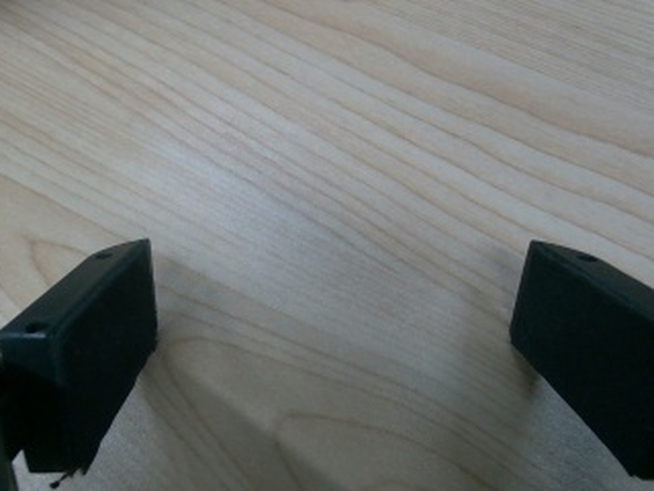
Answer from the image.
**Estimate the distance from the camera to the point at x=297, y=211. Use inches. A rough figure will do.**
5

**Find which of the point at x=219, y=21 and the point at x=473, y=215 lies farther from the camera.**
point at x=219, y=21

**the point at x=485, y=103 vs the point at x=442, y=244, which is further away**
point at x=485, y=103

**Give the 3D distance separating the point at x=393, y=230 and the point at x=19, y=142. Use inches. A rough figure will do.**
4

